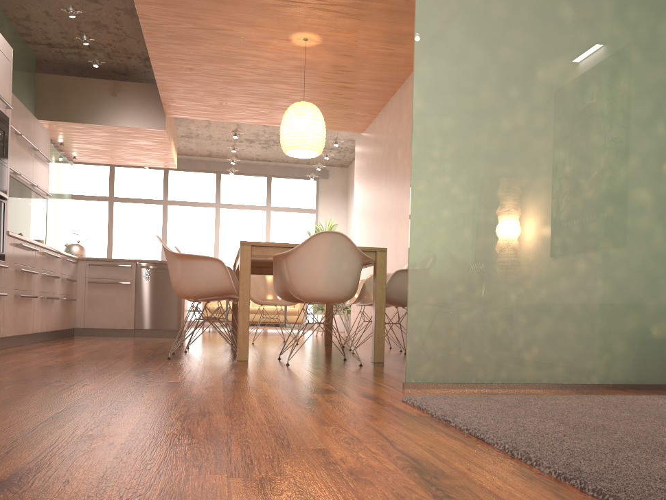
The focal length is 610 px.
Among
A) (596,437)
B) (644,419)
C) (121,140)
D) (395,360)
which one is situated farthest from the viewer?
(121,140)

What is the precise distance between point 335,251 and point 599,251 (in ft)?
5.18

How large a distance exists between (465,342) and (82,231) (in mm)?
10547

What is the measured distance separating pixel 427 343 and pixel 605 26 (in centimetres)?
181

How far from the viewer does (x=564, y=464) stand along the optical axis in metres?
1.29

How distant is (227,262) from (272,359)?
26.9 feet

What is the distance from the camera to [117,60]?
25.5ft

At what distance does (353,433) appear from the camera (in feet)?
5.53

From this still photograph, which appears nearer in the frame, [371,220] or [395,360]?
[395,360]

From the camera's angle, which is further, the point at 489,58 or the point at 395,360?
the point at 395,360

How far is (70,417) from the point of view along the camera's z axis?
1.81 metres

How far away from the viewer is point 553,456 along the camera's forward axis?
4.51 ft

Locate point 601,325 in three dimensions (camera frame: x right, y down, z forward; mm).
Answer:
(1323, 374, 2965)

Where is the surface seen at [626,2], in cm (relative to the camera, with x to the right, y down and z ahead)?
(146, -122, 315)

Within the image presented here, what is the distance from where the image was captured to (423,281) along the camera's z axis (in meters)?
2.82

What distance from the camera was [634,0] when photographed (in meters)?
3.16

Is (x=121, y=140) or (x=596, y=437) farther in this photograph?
(x=121, y=140)

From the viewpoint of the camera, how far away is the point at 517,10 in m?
3.03

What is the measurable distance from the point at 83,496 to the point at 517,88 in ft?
8.70

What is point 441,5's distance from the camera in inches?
117

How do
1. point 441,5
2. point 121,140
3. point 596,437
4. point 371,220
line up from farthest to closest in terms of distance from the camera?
1. point 121,140
2. point 371,220
3. point 441,5
4. point 596,437

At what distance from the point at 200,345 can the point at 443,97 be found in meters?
3.73

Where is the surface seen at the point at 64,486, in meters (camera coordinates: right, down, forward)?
(-0.50, 0.44, 1.10)
